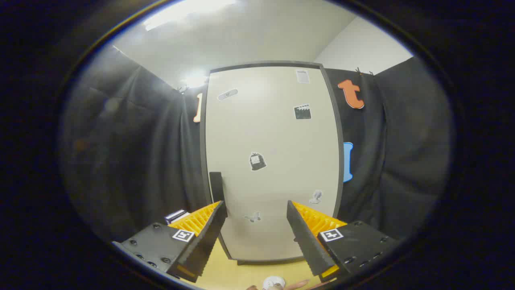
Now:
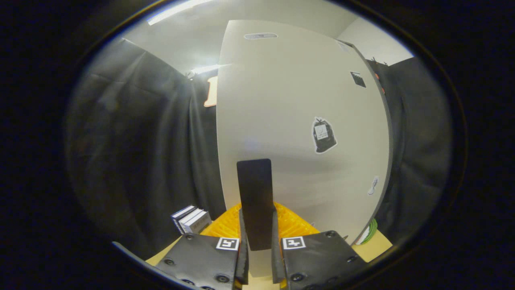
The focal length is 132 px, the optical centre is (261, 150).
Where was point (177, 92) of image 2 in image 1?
[170, 107]
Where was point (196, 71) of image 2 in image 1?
[187, 85]
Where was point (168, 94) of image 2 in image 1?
[162, 109]
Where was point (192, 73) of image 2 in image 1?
[184, 87]
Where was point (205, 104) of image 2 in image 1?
[194, 119]
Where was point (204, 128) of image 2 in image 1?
[193, 141]
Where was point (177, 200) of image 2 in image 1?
[169, 205]
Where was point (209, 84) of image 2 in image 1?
[198, 100]
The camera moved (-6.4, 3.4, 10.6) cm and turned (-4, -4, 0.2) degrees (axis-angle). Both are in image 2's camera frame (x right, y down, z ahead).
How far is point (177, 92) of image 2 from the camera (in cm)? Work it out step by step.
In image 1: (170, 107)
Lens distortion: too large to triangulate
Depth by eye ≈ 74.8 cm
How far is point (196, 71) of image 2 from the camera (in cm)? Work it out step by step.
In image 1: (187, 85)
Lens distortion: too large to triangulate
Depth by eye ≈ 89.2 cm
